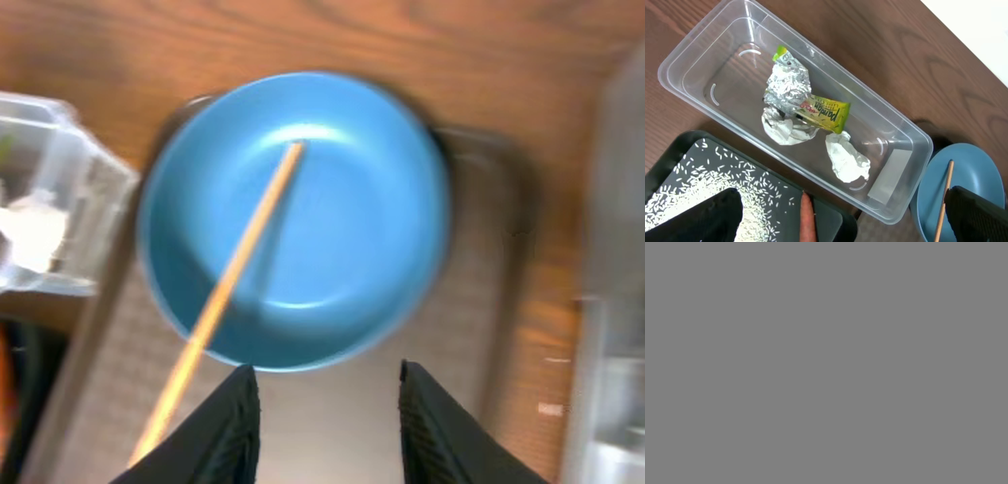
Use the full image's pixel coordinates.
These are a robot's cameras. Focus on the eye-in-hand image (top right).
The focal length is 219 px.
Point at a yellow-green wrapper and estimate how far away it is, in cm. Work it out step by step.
Position in the image: (821, 112)
Opposite edges: (801, 103), (846, 119)
Size in the image = √((846 − 801)² + (119 − 103)²) = 48 px
True size ≈ 6.9 cm
Distance = focal length × true size / size in the image = 219 × 6.9 / 48 = 31.5 cm
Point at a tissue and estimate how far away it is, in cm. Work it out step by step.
Position in the image: (847, 158)
Opposite edges: (831, 161), (860, 153)
Size in the image = √((860 − 831)² + (161 − 153)²) = 30 px
True size ≈ 4.6 cm
Distance = focal length × true size / size in the image = 219 × 4.6 / 30 = 33.6 cm
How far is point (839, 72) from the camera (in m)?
0.281
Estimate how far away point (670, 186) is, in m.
0.279
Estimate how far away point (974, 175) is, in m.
0.435
